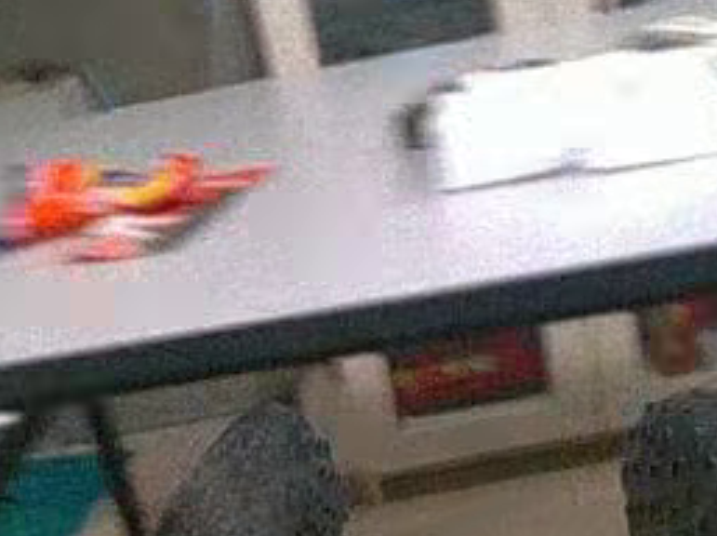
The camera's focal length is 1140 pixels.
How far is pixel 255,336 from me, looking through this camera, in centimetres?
45.5 centimetres
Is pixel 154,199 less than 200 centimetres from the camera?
yes
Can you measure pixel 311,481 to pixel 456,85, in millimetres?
612 millimetres
